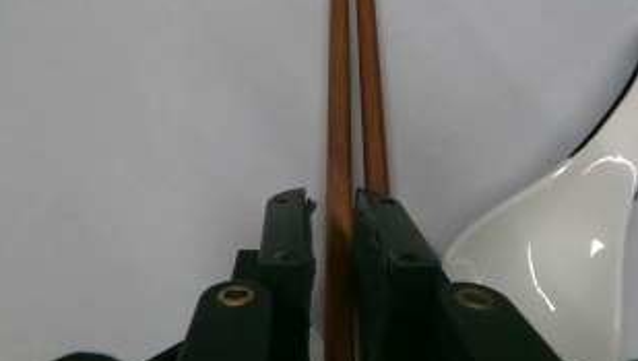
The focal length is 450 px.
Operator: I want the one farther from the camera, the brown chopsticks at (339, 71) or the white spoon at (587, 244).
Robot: the brown chopsticks
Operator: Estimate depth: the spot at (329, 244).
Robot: Approximately 9.6 cm.
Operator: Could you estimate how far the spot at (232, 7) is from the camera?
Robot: It's about 14.8 cm away.
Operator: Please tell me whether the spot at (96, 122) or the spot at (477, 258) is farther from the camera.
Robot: Farther: the spot at (96, 122)
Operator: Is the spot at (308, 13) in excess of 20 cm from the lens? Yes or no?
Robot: No
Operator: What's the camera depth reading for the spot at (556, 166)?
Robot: I'd estimate 13.2 cm.
